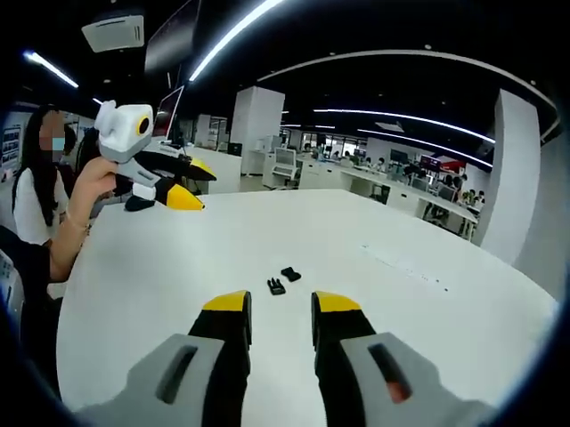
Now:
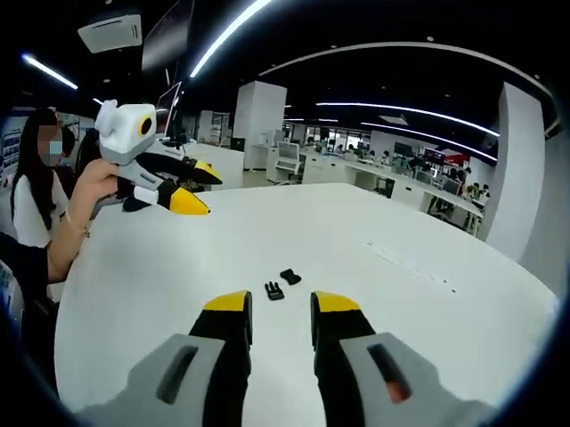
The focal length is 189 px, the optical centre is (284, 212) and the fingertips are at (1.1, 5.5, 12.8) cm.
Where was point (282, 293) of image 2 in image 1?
[284, 288]
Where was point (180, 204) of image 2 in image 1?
[176, 199]
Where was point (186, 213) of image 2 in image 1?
[182, 208]
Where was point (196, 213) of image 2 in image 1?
[191, 208]
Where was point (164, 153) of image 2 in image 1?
[160, 151]
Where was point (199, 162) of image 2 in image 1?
[194, 159]
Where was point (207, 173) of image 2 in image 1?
[203, 170]
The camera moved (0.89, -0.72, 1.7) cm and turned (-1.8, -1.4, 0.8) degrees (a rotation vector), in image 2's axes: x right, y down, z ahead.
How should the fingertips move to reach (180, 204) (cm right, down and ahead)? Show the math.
Same point in image 1: (176, 199)
Lens distortion: too large to triangulate
Depth ~ 20.2 cm
Right of the camera ~ -12.5 cm
Down from the camera ~ -1.0 cm
From the fingertips = (right, down, depth) - fingertips = (-12.5, -1.0, 20.2) - (1.1, 5.5, 12.8) = (-13.6, -6.5, 7.4) cm
Between the fingers? no
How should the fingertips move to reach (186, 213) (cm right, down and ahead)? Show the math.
Same point in image 1: (182, 208)
Lens distortion: too large to triangulate
Depth ~ 20.9 cm
Right of the camera ~ -11.9 cm
Down from the camera ~ 0.0 cm
From the fingertips = (right, down, depth) - fingertips = (-11.9, 0.0, 20.9) - (1.1, 5.5, 12.8) = (-13.0, -5.5, 8.1) cm
Between the fingers? no
